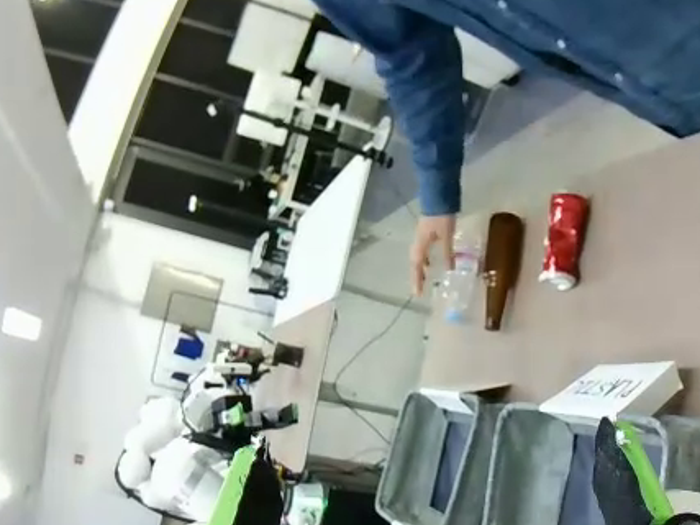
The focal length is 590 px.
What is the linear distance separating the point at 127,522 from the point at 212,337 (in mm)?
1918

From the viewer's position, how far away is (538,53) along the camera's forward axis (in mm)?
696

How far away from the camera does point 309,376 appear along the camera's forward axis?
2029 millimetres

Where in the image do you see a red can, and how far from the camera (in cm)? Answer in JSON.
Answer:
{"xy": [563, 240], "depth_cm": 77.4}

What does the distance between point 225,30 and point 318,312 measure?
4919 millimetres

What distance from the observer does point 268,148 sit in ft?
19.974

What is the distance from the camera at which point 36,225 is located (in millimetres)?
3823

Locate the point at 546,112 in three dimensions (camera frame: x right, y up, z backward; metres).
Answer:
(0.885, 0.699, -2.580)

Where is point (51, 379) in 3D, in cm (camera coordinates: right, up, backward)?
(-267.7, -98.6, -480.7)

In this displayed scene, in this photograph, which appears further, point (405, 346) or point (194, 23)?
point (194, 23)

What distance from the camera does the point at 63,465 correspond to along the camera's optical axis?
4.773 m

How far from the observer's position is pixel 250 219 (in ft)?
19.338

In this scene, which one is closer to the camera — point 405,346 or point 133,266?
point 405,346

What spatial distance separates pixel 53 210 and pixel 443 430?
4.048 metres

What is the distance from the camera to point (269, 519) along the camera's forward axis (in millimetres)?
133

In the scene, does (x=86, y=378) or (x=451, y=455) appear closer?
(x=451, y=455)

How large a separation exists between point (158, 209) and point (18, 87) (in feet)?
9.435

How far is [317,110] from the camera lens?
5.119 m
